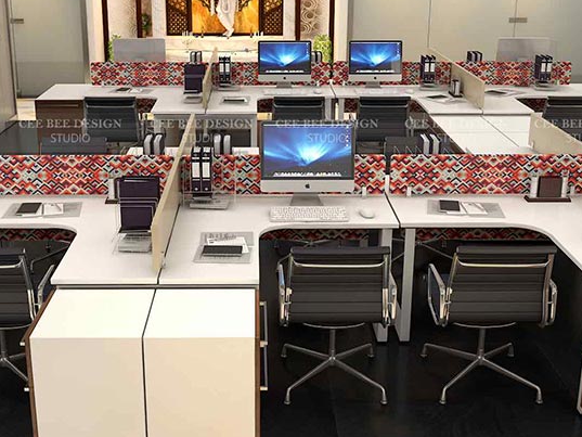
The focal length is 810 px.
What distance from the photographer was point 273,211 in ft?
16.1

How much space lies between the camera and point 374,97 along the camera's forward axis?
816cm

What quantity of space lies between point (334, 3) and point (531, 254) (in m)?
8.94

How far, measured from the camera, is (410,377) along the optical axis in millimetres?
4675

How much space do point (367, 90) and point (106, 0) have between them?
5504 millimetres

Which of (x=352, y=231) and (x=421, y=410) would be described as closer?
(x=421, y=410)

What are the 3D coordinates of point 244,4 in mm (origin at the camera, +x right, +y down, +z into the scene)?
(-769, -3526, 13369)

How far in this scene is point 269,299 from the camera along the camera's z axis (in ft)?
18.4

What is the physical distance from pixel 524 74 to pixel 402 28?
2799mm

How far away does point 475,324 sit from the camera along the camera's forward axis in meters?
4.31

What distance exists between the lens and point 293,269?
407cm

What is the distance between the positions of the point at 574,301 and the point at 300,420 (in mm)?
1797

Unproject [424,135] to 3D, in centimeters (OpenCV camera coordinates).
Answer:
(97, -60, 581)

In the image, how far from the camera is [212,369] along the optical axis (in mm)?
3614

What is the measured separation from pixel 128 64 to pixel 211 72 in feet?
3.07

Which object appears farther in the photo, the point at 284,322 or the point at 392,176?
the point at 392,176

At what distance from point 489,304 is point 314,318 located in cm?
92

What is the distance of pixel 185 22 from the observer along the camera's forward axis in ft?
44.1

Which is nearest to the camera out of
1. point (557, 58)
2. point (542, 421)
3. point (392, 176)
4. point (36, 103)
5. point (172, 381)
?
point (172, 381)

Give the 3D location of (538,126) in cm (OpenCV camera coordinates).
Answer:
(192, -71, 617)

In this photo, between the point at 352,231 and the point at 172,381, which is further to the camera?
the point at 352,231

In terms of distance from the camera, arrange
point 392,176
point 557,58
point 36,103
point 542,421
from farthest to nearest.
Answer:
point 557,58 → point 36,103 → point 392,176 → point 542,421

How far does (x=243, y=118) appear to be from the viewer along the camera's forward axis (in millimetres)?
8125
